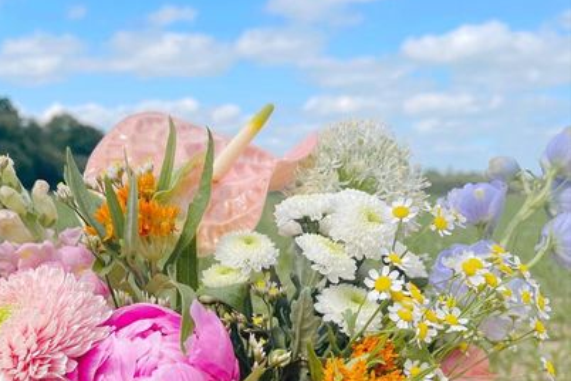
Input: How much distance separates the camera from the point at (x=460, y=269)? (Unit: mm) Roughly is fine. Digits only.
Output: 838
Input: What's the distance to the green leaf at (x=196, y=205) from the camera position? (Unit: mm) Roughly is fine. Digits only.
Output: 830
Input: The point at (x=29, y=256) is how far from the camera? (Unit: mm) Roughly is fine. Digits only.
Output: 849
Input: From this vantage point, how far off is the point at (x=371, y=258)? (Unit: mm) Roughly is fine. Digits only.
Output: 831
Input: What's the distance from my viewpoint to the point at (x=262, y=215)? (Unit: mm) Roughly is fine. Digits only.
Output: 905
Input: Roughly how far is the green leaf at (x=196, y=205) from the point at (x=29, y=256) in the actual scene? (Unit: mm) Roughly is fine. Digits only.
Output: 94
